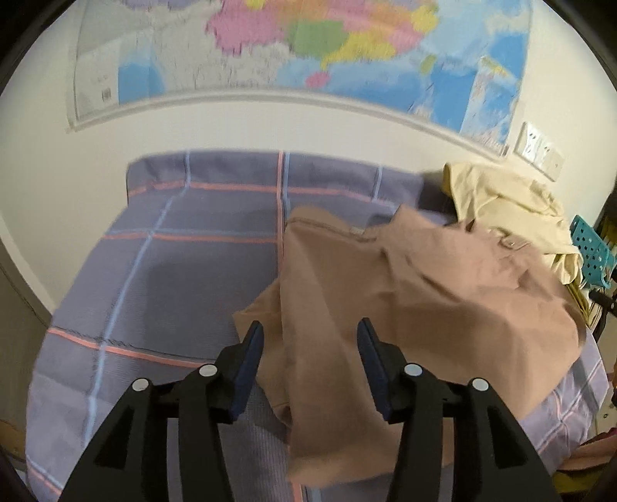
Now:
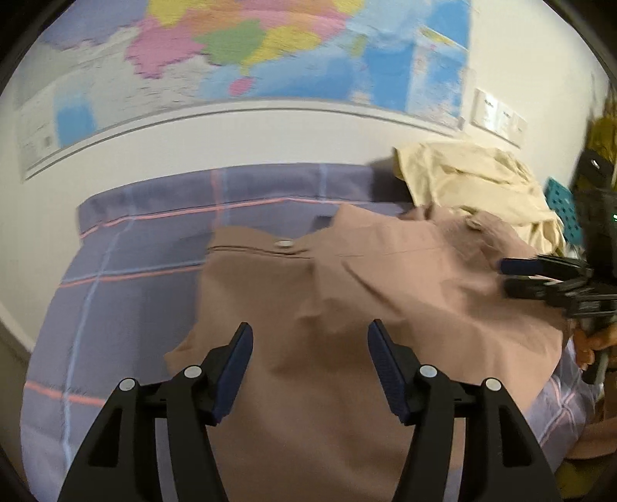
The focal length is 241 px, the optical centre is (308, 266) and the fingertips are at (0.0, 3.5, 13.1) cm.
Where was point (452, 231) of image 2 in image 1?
[492, 246]
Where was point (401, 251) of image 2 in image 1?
[452, 256]
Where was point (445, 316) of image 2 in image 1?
[484, 315]
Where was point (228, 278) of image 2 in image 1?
[311, 250]
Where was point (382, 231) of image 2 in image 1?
[437, 236]
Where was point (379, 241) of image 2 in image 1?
[434, 244]
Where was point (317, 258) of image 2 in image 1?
[386, 249]
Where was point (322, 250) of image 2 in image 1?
[389, 242]
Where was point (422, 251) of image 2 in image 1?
[468, 259]
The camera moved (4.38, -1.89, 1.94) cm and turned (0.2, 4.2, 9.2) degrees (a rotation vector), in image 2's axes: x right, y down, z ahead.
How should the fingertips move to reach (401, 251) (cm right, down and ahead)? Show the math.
In image 1: (452, 256)
Lens distortion: too large to triangulate
Estimated depth: about 20.9 cm
Right of the camera: about 8.5 cm
Down from the camera: about -1.3 cm
Offset = (right, down, depth) - fingertips = (8.5, -1.3, 20.9) - (0.0, 3.5, 13.1) = (8.5, -4.8, 7.8) cm
Is that point where the fingertips would close? no
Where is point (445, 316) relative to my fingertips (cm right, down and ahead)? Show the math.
In image 1: (484, 315)
Lens distortion: too large to triangulate
Estimated depth: about 14.1 cm
Right of the camera: about 9.2 cm
Down from the camera: about 3.4 cm
Offset = (right, down, depth) - fingertips = (9.2, 3.4, 14.1) - (0.0, 3.5, 13.1) = (9.2, -0.1, 1.0) cm
Is that point where the fingertips would close? no
